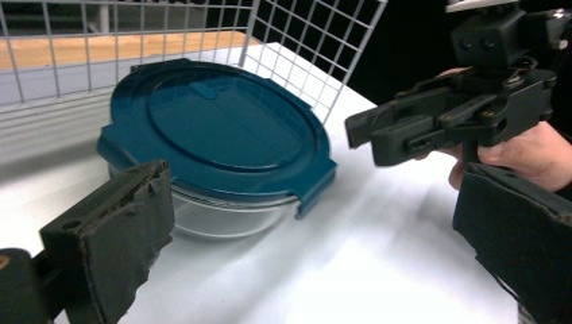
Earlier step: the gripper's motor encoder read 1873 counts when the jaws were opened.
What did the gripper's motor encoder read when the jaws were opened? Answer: It read 1873 counts.
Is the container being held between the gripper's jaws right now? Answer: No, the container is resting on the white surface.
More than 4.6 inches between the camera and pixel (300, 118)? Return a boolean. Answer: True
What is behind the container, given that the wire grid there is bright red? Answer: A wire grid, but it's whitish-grey, not red.
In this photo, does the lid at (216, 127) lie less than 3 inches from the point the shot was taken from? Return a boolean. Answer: False
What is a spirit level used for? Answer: It is used to check whether a surface is level or upright.
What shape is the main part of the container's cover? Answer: It is round, with tabs sticking out at the edge.
